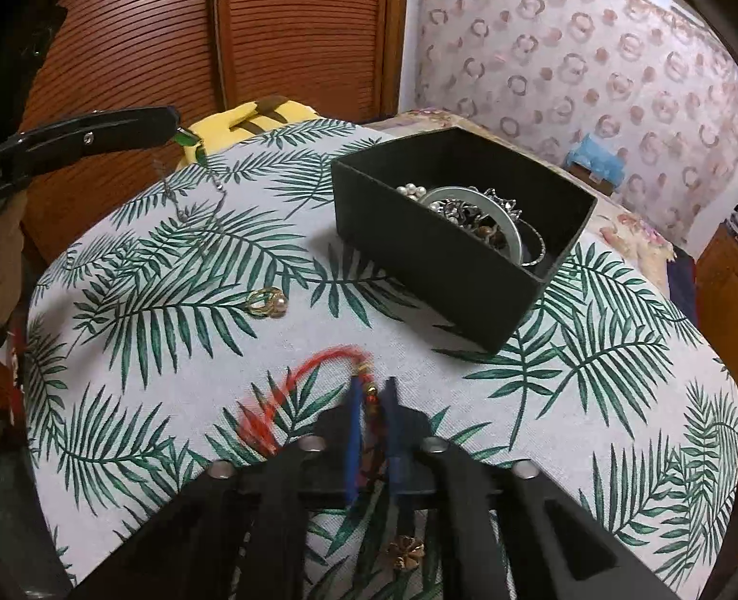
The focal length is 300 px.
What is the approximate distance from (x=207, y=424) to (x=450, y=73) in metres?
2.311

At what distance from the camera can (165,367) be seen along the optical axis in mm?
132

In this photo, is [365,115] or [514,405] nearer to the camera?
[514,405]

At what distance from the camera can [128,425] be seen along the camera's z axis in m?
0.108

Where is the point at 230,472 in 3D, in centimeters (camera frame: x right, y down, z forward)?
(-3.7, 4.5, 6.2)

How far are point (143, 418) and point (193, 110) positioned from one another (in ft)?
2.939

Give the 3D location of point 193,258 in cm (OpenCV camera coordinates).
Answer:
(-12.7, -3.1, 18.6)

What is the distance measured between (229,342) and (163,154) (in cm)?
83.8

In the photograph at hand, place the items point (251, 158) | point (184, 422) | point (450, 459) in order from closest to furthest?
point (450, 459) < point (184, 422) < point (251, 158)

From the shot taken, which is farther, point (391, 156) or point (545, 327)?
point (391, 156)

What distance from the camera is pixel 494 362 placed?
0.139m

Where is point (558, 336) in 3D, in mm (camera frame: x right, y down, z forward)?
(112, 20, 148)

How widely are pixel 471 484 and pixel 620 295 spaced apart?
21.1 centimetres

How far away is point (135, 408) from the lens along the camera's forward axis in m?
0.115

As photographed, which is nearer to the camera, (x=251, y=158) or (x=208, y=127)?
(x=251, y=158)

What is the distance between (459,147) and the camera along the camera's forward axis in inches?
8.32

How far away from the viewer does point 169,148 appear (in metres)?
0.630

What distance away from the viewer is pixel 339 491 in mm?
64

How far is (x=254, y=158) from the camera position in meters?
0.293

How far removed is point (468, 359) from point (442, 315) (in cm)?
2.9

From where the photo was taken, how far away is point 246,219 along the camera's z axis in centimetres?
21.3

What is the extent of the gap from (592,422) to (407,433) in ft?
0.369

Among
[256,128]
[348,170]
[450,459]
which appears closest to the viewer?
[450,459]
